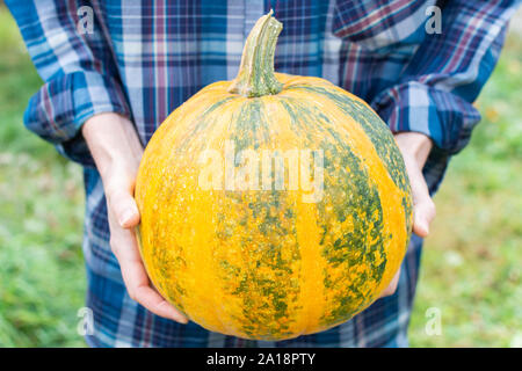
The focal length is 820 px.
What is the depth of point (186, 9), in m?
0.857
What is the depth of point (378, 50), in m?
0.903
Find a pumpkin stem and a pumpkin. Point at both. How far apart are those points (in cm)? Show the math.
Pumpkin stem: at (259, 60), depth ≈ 75.6 cm
Pumpkin: at (267, 209), depth ≈ 71.2 cm
Difference across the image ≈ 13.5 cm
Depth difference = 75.6 − 71.2 = 4.4 cm
Distance = √(difference across the image² + depth difference²) = √(13.5² + 4.4²) = 14.2 cm
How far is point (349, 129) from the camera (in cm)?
75.0
